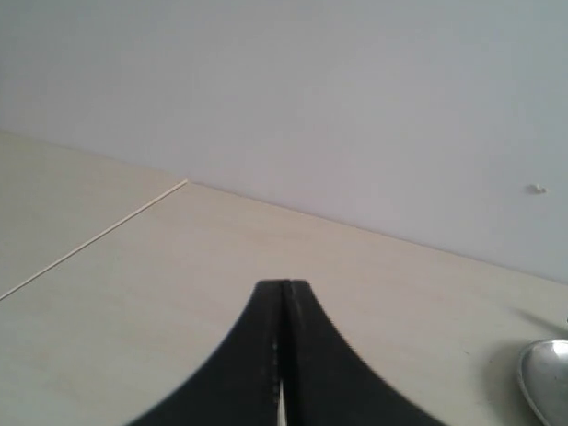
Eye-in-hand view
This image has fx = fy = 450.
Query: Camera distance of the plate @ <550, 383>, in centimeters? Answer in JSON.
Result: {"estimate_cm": 44.2}
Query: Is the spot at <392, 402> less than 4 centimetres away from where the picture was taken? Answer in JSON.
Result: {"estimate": false}
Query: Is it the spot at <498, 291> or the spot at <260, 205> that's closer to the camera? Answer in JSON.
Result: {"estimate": "spot at <498, 291>"}
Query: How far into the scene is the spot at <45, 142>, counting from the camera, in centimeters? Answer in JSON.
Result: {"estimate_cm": 83.2}
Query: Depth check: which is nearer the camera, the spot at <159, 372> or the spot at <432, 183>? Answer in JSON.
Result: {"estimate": "spot at <159, 372>"}
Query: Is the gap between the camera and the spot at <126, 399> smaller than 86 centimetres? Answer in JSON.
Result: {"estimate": true}
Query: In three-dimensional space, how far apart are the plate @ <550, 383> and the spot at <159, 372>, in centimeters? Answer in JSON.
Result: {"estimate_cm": 36.1}
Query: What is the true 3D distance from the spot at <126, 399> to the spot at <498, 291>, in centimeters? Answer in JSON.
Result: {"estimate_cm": 47.2}
